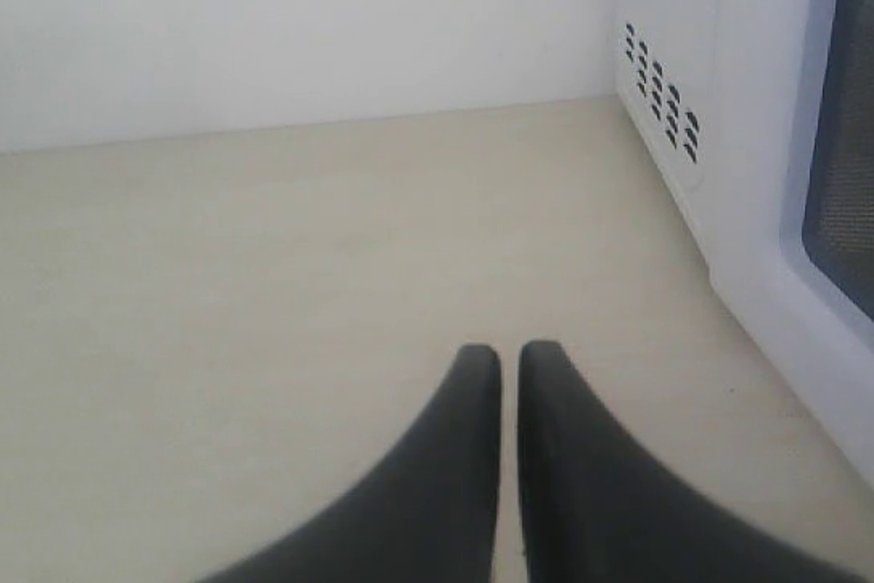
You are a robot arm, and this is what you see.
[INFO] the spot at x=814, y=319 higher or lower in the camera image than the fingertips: Higher
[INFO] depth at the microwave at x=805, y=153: 13 inches
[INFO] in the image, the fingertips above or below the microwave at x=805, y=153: Below
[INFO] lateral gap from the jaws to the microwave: Right: 5 inches
